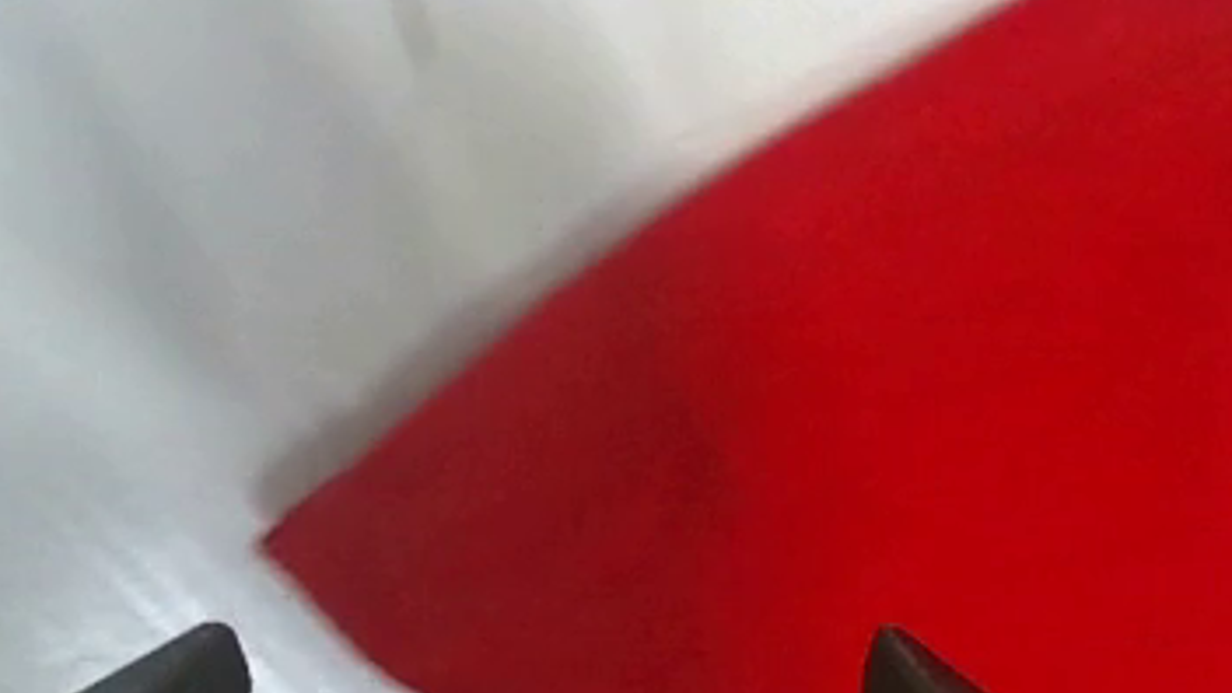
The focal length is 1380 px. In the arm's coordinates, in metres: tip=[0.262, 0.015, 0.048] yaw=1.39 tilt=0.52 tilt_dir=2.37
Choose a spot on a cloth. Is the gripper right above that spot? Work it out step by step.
Cloth: pixel (1216, 351)
Spot straight below the gripper: (458, 484)
Error right in the picture ≈ 0.120 m
Error up in the picture ≈ 0.008 m
Picture right, in the arm's axes = (cos(yaw), sin(yaw)) = (cos(1.39), sin(1.39)) = (0.180, 0.984)
Picture up, in the arm's axes = (-sin(yaw), cos(yaw)) = (-0.984, 0.180)
Move = error right × picture right + error up × picture up = 0.120 × (0.180, 0.984) + 0.008 × (-0.984, 0.180) = (0.014, 0.120) m
Target = tip + move = (0.262, 0.015) + (0.014, 0.120) = (0.276, 0.135) m
Length of the move = √(0.014² + 0.120²) = 0.121 m
Lined up (within 0.02 m)? 0.121 ≥ 0.02, so no
